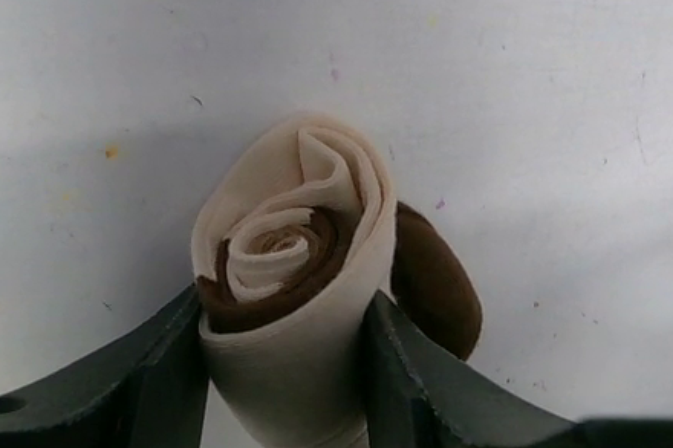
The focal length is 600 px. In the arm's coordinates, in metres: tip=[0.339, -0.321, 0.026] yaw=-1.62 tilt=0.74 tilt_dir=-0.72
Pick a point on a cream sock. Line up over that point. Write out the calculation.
Cream sock: at (297, 262)
Where the gripper would land: (287, 299)
Offset right in the image ≈ -0.004 m
Offset up in the image ≈ 0.015 m
Image right, in the arm's axes = (cos(yaw), sin(yaw)) = (cos(-1.62), sin(-1.62)) = (-0.049, -0.999)
Image up, in the arm's axes = (-sin(yaw), cos(yaw)) = (0.999, -0.049)
Move = offset right × image right + offset up × image up = -0.004 × (-0.049, -0.999) + 0.015 × (0.999, -0.049) = (0.015, 0.003) m
Goal = tip + move = (0.339, -0.321) + (0.015, 0.003) = (0.354, -0.318) m
Length of the move = √(0.015² + 0.003²) = 0.015 m
Lined up to begin with (within 0.02 m)? 0.015 < 0.02, so yes
